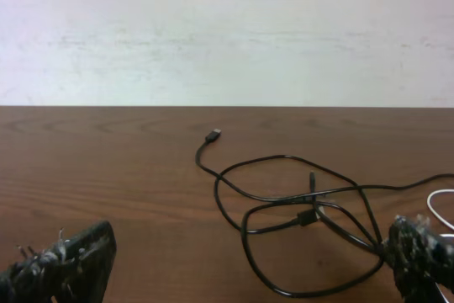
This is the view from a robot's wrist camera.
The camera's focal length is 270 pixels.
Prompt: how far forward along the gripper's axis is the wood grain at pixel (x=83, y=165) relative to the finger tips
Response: 30.7cm ahead.

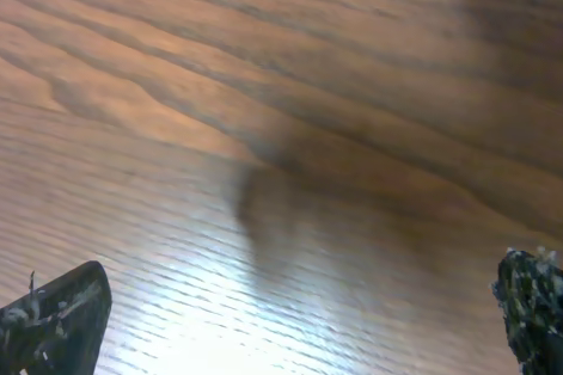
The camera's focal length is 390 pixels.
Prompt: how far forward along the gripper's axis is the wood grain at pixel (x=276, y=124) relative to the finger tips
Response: 7.1cm ahead.

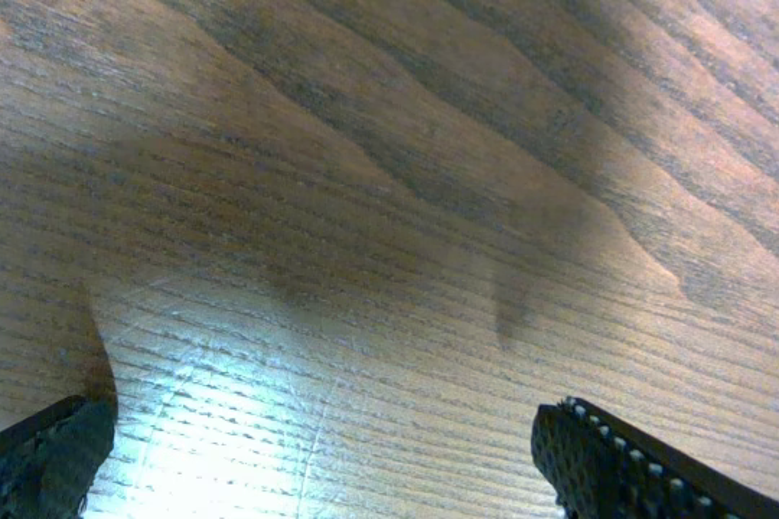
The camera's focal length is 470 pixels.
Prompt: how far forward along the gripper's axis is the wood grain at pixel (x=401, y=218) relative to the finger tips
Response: 2.4cm ahead.

